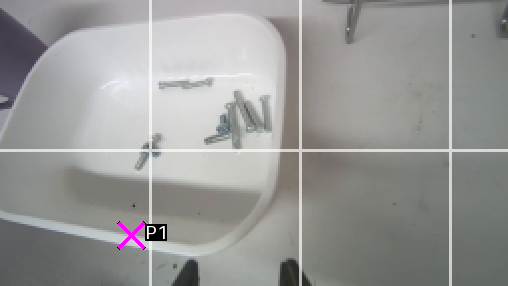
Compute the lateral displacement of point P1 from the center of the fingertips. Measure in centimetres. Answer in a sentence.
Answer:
It comes to 6.4 centimeters to the left.
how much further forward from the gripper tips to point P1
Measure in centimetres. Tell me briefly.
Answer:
Around 4.0 centimeters forward.
